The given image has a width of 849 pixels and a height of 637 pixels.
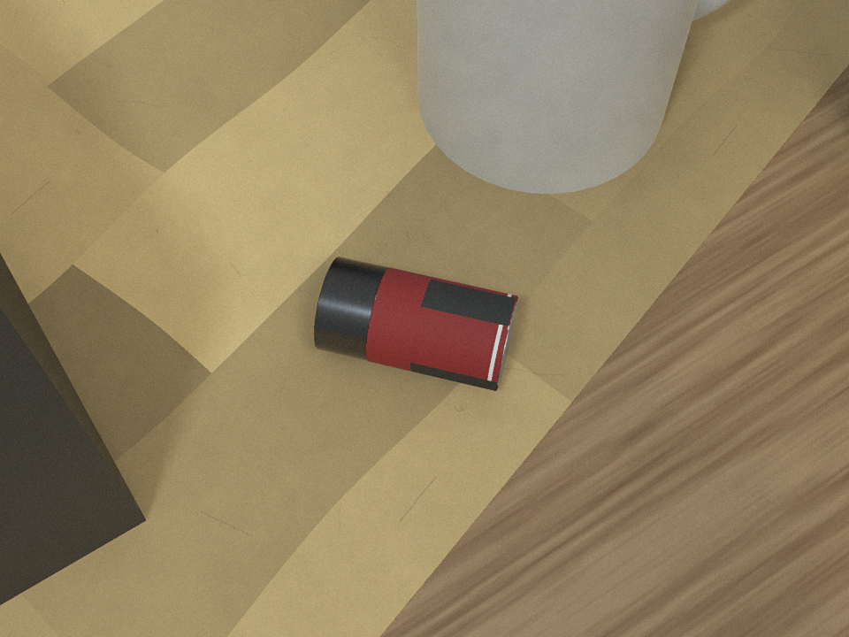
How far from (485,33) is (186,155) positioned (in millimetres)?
108

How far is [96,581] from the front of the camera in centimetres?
26.8

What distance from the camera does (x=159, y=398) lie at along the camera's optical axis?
0.292 m

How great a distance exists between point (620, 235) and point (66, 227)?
164mm

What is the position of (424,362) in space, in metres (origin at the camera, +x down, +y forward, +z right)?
(0.011, 0.279, 0.000)

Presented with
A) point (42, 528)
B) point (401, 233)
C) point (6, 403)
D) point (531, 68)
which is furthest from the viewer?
point (401, 233)

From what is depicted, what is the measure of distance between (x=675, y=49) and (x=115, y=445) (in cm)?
18.5

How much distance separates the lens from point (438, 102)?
0.317 m

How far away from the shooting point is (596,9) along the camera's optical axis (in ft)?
0.855

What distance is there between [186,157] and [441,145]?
0.259 feet

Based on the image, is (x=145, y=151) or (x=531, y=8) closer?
(x=531, y=8)

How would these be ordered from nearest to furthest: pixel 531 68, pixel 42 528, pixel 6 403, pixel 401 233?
pixel 6 403 < pixel 42 528 < pixel 531 68 < pixel 401 233

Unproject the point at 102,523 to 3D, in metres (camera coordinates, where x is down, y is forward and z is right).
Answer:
(0.050, 0.262, -0.079)

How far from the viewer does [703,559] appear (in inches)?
10.69

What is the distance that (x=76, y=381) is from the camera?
0.967 ft

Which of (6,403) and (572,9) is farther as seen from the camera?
(572,9)

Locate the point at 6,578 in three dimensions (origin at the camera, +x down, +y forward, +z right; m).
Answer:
(0.062, 0.256, -0.099)

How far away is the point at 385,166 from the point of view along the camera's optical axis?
0.331 metres

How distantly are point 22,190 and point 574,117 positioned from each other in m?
0.167

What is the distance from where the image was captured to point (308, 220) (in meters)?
0.321

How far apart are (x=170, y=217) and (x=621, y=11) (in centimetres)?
14.4

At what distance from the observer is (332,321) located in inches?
11.00

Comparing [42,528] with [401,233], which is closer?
[42,528]
